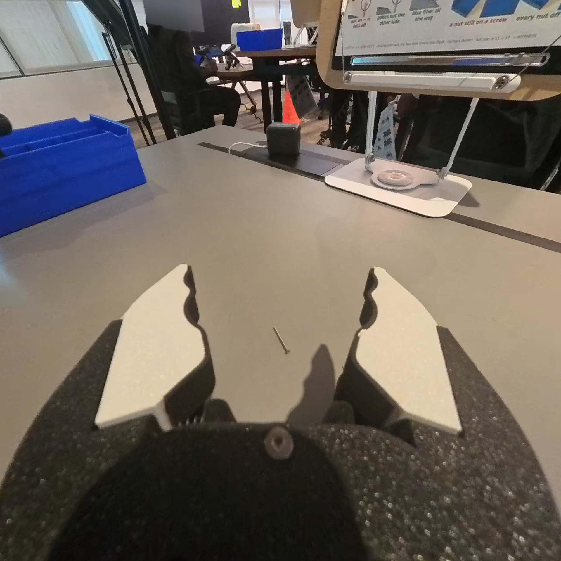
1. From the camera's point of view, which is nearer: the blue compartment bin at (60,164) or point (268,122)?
It's the blue compartment bin at (60,164).
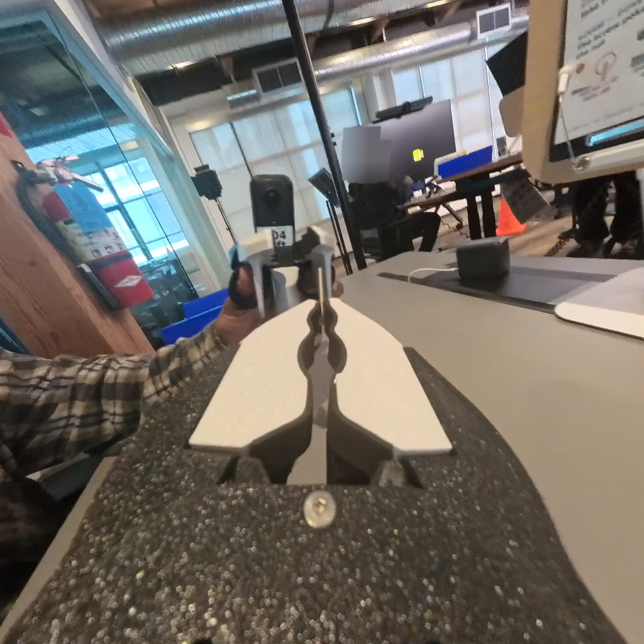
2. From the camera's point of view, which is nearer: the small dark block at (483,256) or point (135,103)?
It's the small dark block at (483,256).
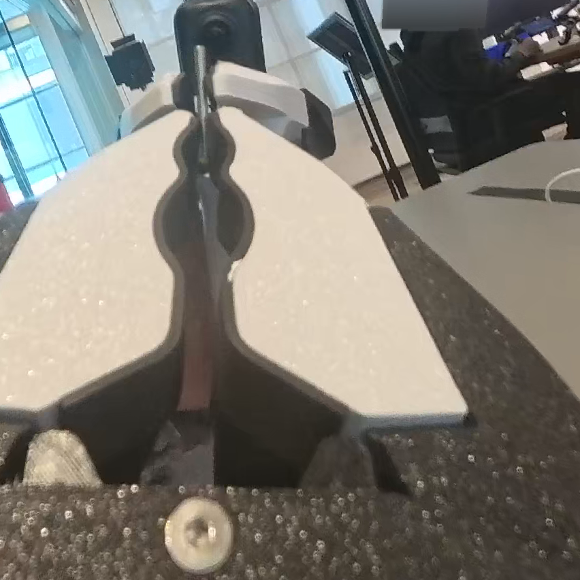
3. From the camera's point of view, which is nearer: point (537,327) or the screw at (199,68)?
It's the screw at (199,68).
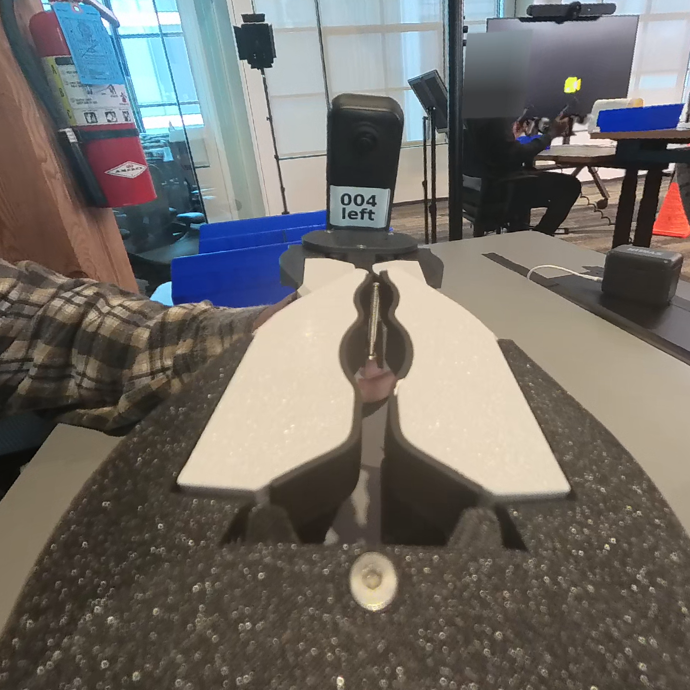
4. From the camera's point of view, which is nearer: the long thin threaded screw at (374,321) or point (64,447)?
It's the long thin threaded screw at (374,321).
